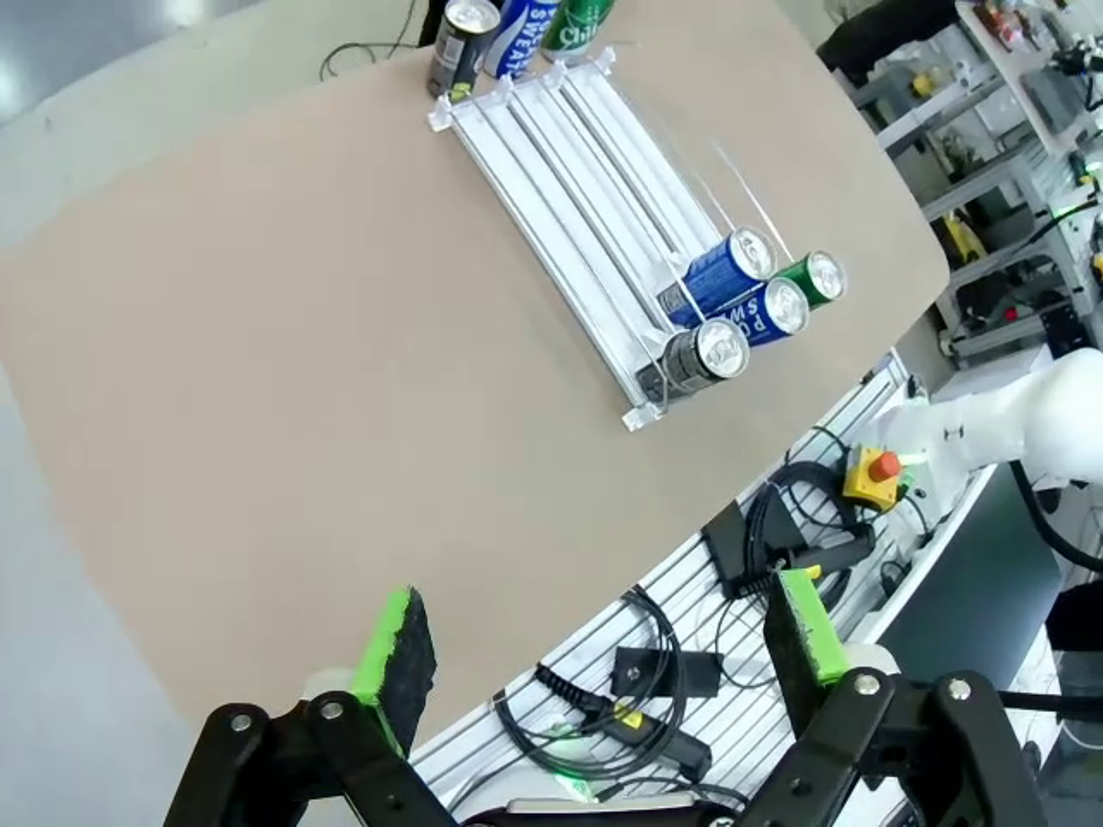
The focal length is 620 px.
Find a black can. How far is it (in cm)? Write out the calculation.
Location: (710, 354)
Edges: (681, 333), (704, 387)
Size in pixels = √((704 − 681)² + (387 − 333)²) = 59 px
Actual size ≈ 5.0 cm
Depth = focal length × actual size ÷ size in pixels = 620 × 5.0 ÷ 59 = 52.5 cm
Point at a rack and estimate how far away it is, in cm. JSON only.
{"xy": [614, 224], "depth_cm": 62.8}
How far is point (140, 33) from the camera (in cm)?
127.2
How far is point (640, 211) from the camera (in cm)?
64.5
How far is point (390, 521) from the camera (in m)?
0.510
